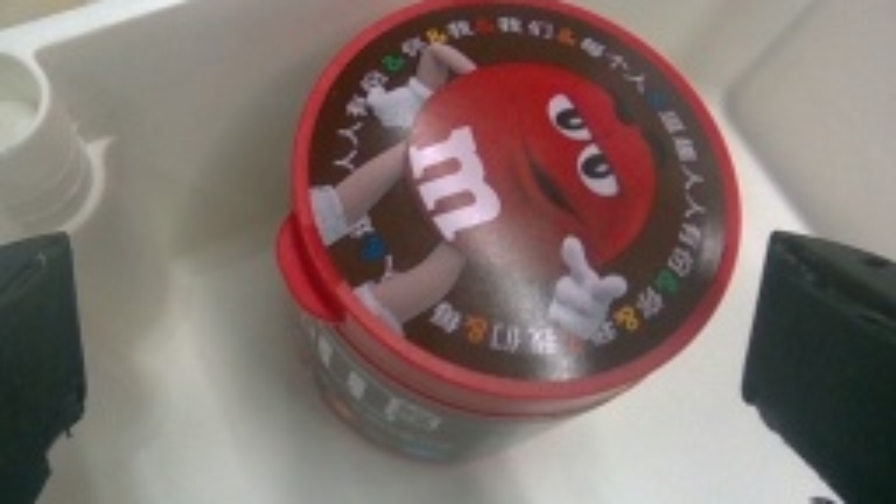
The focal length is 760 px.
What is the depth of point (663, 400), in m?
0.17
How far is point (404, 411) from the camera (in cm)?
11.9
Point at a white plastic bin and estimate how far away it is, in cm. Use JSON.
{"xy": [873, 26], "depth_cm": 16.7}
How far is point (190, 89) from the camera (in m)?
0.13
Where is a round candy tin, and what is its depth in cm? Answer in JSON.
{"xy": [512, 229], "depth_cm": 10.2}
